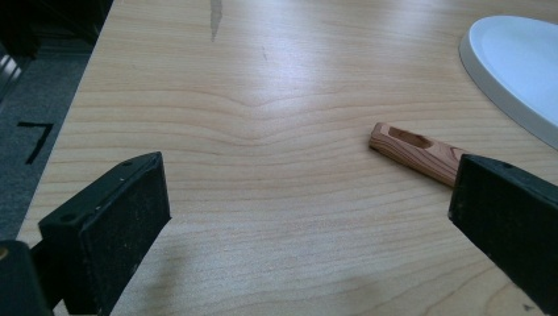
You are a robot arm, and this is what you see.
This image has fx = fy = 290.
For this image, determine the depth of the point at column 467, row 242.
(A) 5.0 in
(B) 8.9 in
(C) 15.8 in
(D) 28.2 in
(A)
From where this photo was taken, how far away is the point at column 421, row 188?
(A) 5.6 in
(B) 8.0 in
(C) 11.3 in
(A)
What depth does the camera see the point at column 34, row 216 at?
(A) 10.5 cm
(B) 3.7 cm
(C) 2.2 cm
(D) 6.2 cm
(A)
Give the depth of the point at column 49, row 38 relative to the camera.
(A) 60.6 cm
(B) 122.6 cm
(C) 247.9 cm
(B)
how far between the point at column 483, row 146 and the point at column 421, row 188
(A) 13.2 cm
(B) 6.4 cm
(B)
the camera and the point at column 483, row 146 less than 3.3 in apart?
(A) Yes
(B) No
(B)
